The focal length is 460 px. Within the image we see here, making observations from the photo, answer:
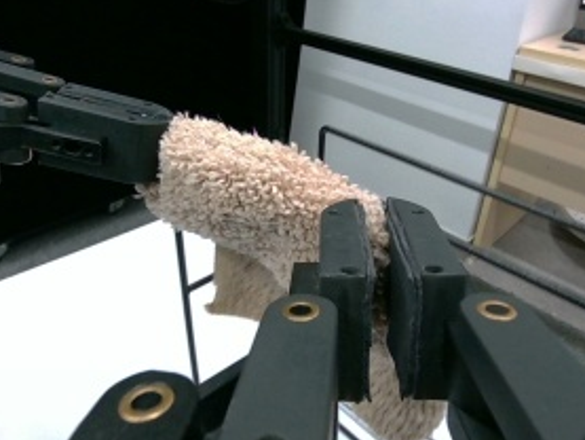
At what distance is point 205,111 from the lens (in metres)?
1.654

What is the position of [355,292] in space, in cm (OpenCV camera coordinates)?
(1.0, 1.2, 7.3)

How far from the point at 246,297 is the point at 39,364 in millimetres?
380

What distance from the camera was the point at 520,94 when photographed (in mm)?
945

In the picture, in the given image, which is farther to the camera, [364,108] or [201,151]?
[364,108]

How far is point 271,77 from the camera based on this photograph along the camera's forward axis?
1483mm

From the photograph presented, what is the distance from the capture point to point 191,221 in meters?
0.163

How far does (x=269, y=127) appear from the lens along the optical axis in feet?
5.135

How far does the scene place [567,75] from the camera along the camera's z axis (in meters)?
1.109

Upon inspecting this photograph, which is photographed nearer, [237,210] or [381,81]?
[237,210]

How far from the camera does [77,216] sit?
1.723m

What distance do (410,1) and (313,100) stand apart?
0.587m

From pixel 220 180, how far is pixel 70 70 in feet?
4.502

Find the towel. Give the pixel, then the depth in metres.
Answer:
[246,185], 0.144 metres

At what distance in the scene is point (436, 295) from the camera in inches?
2.90

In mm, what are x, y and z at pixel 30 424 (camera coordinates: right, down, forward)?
(-218, 171, 408)

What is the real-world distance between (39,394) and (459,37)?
133.0cm

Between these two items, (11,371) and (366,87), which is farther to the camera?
(366,87)
